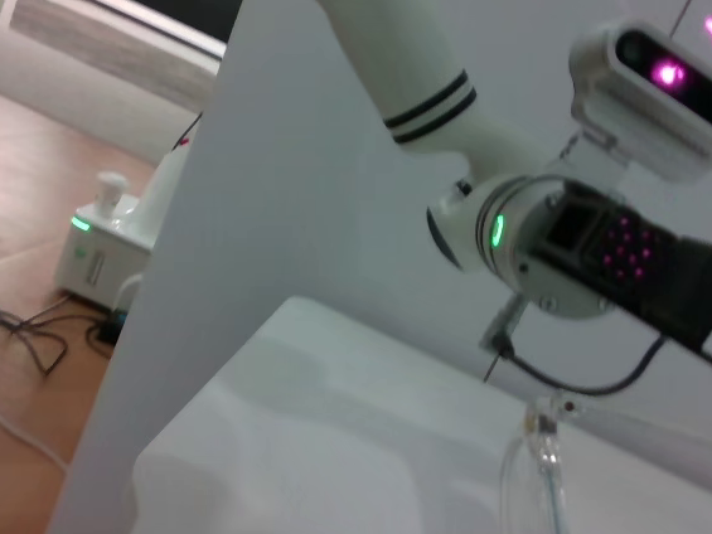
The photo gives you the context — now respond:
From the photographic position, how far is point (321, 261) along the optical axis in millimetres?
789

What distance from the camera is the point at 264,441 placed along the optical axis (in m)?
0.51

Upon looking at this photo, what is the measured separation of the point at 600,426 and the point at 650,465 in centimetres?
5.9

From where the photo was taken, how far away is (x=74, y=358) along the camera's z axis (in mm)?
1991

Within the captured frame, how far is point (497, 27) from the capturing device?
0.70 m

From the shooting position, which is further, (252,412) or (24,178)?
(24,178)

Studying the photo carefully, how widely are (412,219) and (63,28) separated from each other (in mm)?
4533

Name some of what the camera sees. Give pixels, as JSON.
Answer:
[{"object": "glasses", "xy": [538, 469]}]

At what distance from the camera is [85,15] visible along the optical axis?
463.3 cm

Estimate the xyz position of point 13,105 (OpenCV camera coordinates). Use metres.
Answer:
(-1.651, -0.782, 3.722)

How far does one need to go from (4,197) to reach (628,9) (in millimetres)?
2515

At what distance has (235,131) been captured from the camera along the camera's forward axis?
2.533ft

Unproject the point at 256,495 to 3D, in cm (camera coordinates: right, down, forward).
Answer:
(-5.8, 13.4, 45.1)

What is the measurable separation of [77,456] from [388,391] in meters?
0.46

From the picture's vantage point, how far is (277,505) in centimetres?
45.2

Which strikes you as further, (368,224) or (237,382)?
(368,224)

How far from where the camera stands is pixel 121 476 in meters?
0.91

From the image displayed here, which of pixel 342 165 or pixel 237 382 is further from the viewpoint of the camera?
pixel 342 165
